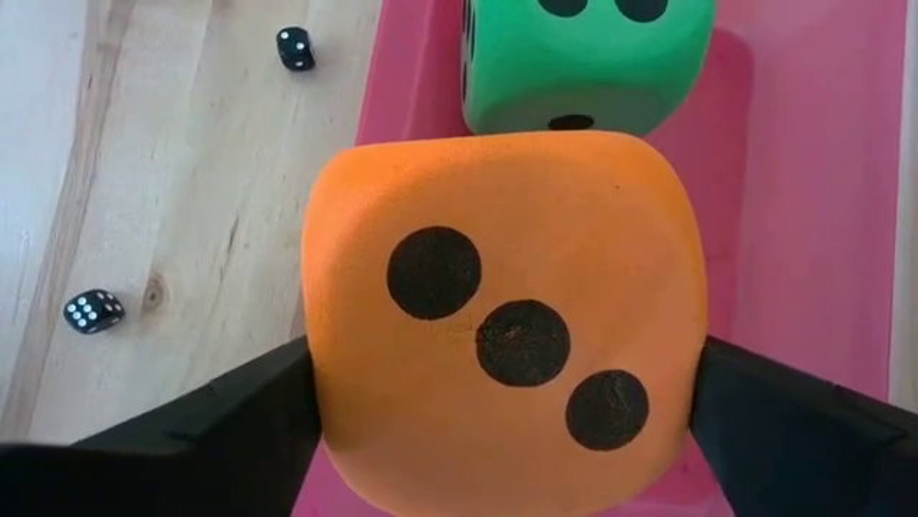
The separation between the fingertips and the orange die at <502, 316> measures 26 millimeters.
